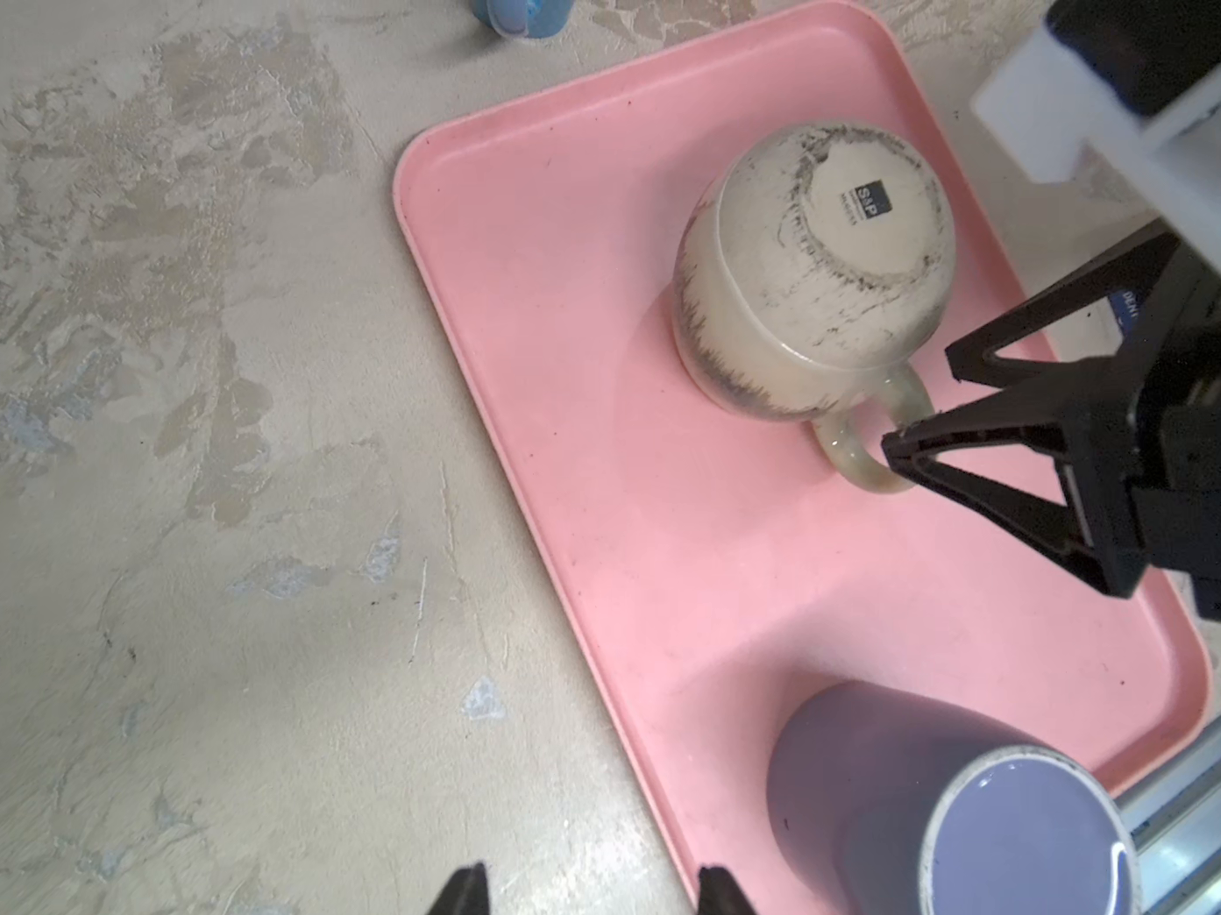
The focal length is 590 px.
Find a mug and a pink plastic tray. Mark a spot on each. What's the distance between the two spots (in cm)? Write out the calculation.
Mug: pixel (816, 246), depth ≈ 19.4 cm
Pink plastic tray: pixel (746, 582), depth ≈ 26.4 cm
Offset across the image ≈ 11.2 cm
Depth offset = 26.4 − 19.4 = 7.0 cm
Distance = √(offset across the image² + depth offset²) = √(11.2² + 7.0²) = 13.2 cm
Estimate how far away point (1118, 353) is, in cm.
14.8
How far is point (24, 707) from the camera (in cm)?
22.2
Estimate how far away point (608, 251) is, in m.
0.277
